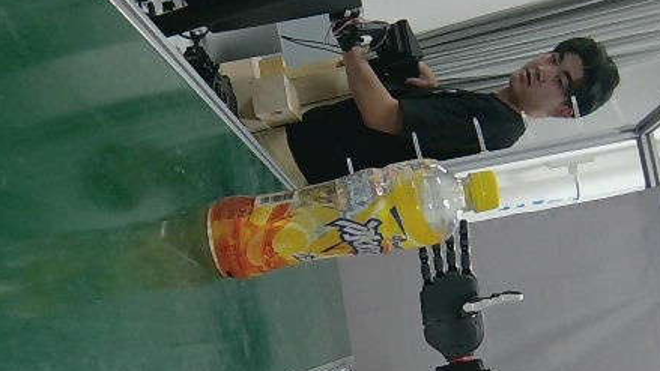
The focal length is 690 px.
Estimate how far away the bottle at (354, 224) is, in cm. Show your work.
Real size ~ 5.8 cm
Opposite edges: (346, 177), (360, 252)
Apparent size = sqrt((360 - 346)**2 + (252 - 177)**2) = 76 px
Distance from the camera = focal length * real size / apparent size = 690 * 5.8 / 76 = 52.7 cm
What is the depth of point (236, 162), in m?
0.664
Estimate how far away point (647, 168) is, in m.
1.549
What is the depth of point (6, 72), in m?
0.272
